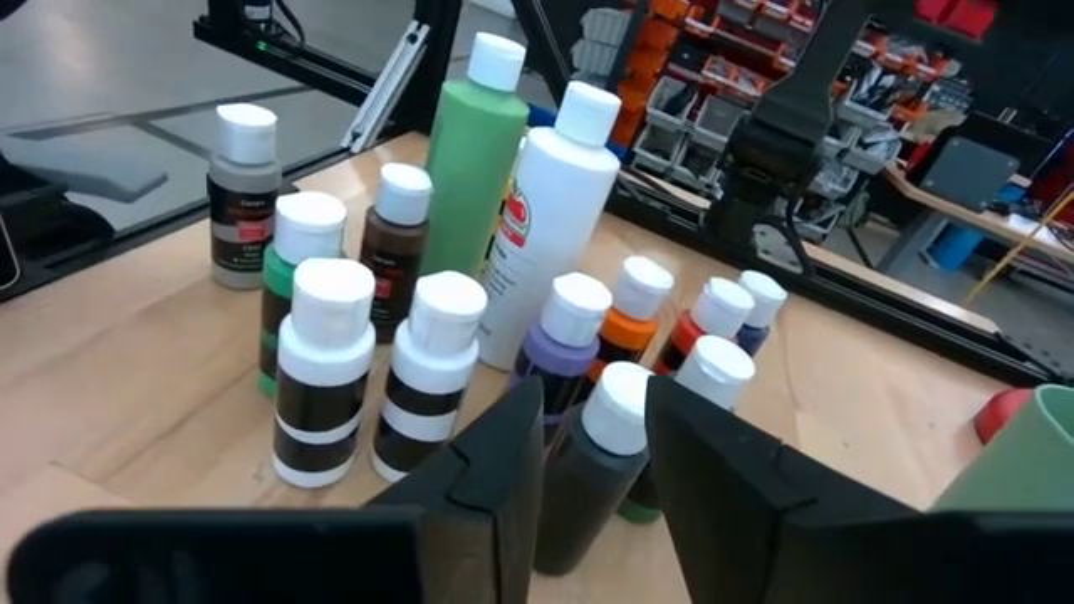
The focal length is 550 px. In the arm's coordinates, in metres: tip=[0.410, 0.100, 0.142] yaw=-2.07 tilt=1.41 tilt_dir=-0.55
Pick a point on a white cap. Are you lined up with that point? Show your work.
White cap: pixel (620, 408)
Spot straight below the gripper: below the image
Gap right in the image ~ 0.032 m
Gap up in the image ~ 0.061 m
Image right, in the arm's axes = (cos(yaw), sin(yaw)) = (cos(-2.07), sin(-2.07)) = (-0.479, -0.878)
Image up, in the arm's axes = (-sin(yaw), cos(yaw)) = (0.878, -0.479)
Move = gap right * image right + gap up * image up = 0.032 * (-0.479, -0.878) + 0.061 * (0.878, -0.479) = (0.038, -0.057) m
Target = tip + move = (0.410, 0.100) + (0.038, -0.057) = (0.448, 0.043) m
Distance to move = sqrt(0.038**2 + (-0.057)**2) = 0.069 m
Lined up (within 0.02 m)? 0.069 >= 0.02, so no
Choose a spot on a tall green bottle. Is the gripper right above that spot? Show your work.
Tall green bottle: pixel (475, 143)
Spot straight below the gripper: below the image
Gap right in the image ~ -0.043 m
Gap up in the image ~ 0.212 m
Image right, in the arm's axes = (cos(yaw), sin(yaw)) = (cos(-2.07), sin(-2.07)) = (-0.479, -0.878)
Image up, in the arm's axes = (-sin(yaw), cos(yaw)) = (0.878, -0.479)
Move = gap right * image right + gap up * image up = -0.043 * (-0.479, -0.878) + 0.212 * (0.878, -0.479) = (0.207, -0.064) m
Target = tip + move = (0.410, 0.100) + (0.207, -0.064) = (0.617, 0.036) m
Distance to move = sqrt(0.207**2 + (-0.064)**2) = 0.217 m
Lined up (within 0.02 m)? 0.217 >= 0.02, so no
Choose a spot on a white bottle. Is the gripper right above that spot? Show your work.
White bottle: pixel (546, 212)
Spot straight below the gripper: below the image
Gap right in the image ~ 0.000 m
Gap up in the image ~ 0.173 m
Image right, in the arm's axes = (cos(yaw), sin(yaw)) = (cos(-2.07), sin(-2.07)) = (-0.479, -0.878)
Image up, in the arm's axes = (-sin(yaw), cos(yaw)) = (0.878, -0.479)
Move = gap right * image right + gap up * image up = 0.000 * (-0.479, -0.878) + 0.173 * (0.878, -0.479) = (0.152, -0.083) m
Target = tip + move = (0.410, 0.100) + (0.152, -0.083) = (0.562, 0.017) m
Distance to move = sqrt(0.152**2 + (-0.083)**2) = 0.173 m
Lined up (within 0.02 m)? 0.173 >= 0.02, so no
